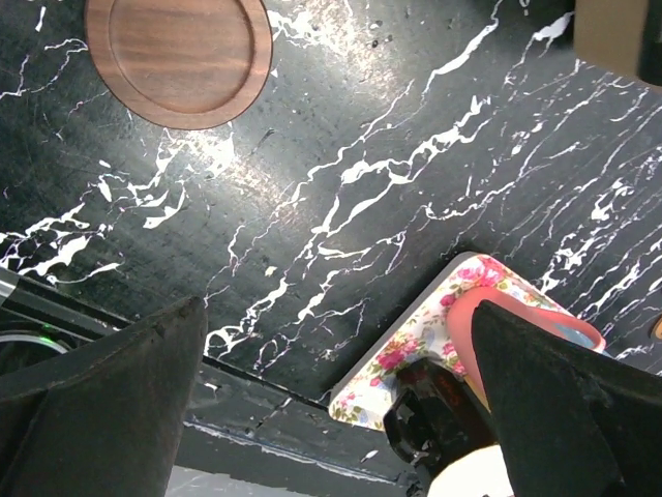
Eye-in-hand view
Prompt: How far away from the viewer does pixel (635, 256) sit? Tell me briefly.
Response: Around 0.465m.

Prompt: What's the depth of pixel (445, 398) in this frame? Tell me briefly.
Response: Somewhere near 0.384m.

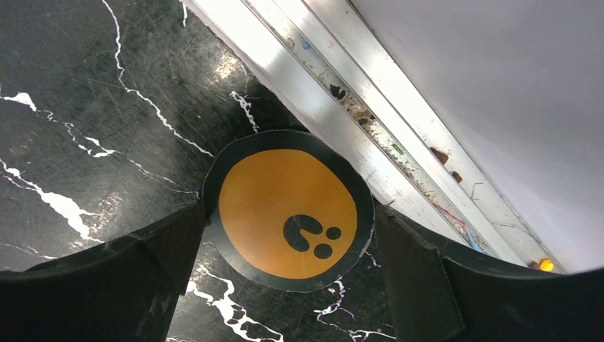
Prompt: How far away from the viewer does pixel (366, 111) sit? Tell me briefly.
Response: Around 0.161m.

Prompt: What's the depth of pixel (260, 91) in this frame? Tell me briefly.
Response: Somewhere near 0.132m.

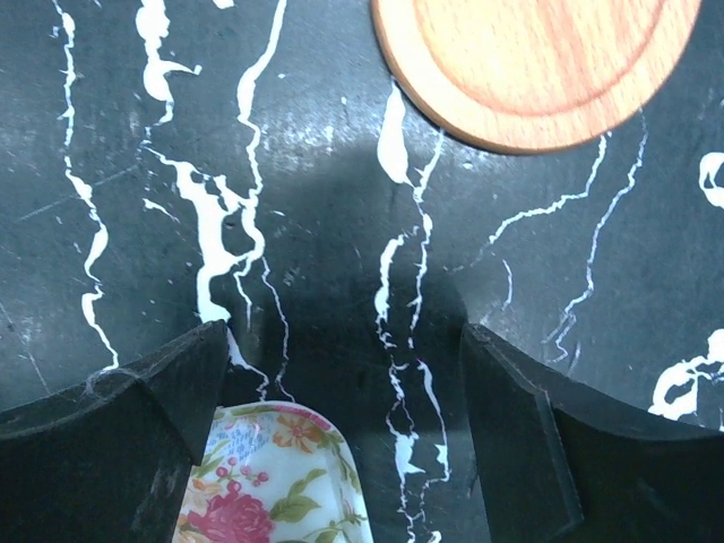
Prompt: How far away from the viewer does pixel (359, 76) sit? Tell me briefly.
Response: Around 0.141m.

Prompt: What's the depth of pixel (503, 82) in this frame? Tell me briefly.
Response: Somewhere near 0.135m.

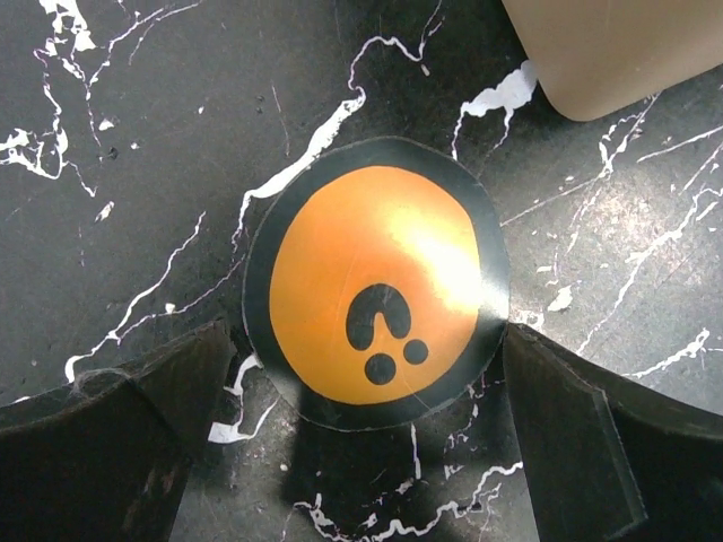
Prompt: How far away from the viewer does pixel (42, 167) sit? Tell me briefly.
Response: Around 0.161m.

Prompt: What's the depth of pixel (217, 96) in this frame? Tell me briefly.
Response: Somewhere near 0.159m.

